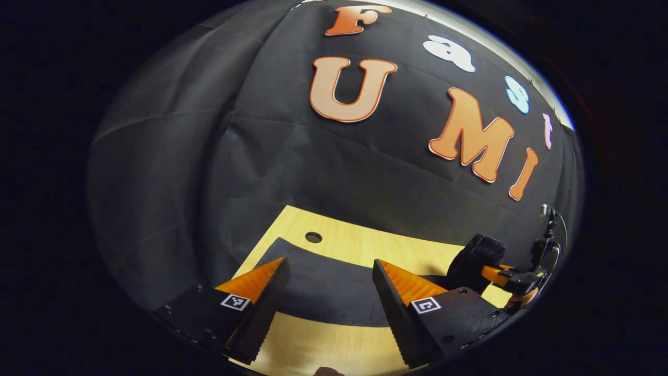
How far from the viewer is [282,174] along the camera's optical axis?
0.603m

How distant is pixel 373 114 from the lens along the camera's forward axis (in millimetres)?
445

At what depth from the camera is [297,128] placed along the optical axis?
511 millimetres

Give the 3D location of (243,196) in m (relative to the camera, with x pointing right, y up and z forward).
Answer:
(-0.395, -0.022, 0.654)

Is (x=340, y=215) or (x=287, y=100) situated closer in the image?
(x=287, y=100)

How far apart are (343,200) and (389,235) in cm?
25.0

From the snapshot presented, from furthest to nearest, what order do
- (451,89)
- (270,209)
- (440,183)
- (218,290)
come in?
(270,209)
(440,183)
(451,89)
(218,290)

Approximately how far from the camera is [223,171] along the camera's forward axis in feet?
1.868

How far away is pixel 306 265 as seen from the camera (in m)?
0.380

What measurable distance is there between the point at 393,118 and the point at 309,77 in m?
0.311

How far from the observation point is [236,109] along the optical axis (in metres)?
0.461

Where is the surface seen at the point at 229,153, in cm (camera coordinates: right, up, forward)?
(-40.8, 17.2, 54.5)

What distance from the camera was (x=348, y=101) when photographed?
17.32 inches

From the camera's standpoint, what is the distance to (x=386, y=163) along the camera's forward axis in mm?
513

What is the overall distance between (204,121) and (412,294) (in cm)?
68.5

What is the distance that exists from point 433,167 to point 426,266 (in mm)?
395

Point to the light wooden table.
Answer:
[365, 242]

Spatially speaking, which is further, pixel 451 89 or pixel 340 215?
pixel 340 215
